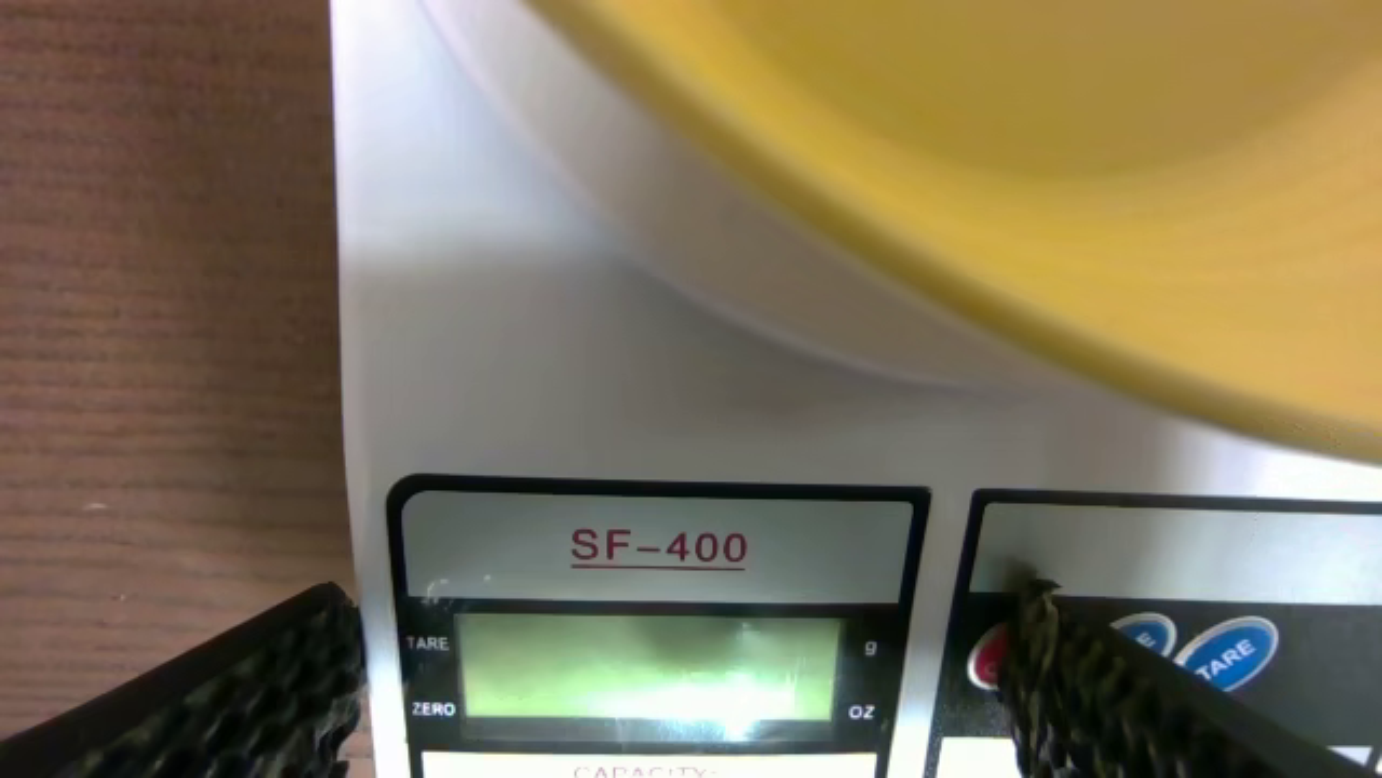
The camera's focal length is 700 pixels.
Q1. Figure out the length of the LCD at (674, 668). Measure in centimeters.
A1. 5.0cm

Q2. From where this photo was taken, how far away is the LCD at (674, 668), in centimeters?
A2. 9.5cm

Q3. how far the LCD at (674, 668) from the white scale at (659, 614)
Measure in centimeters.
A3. 0.9cm

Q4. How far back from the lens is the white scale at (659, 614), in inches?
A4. 3.6in

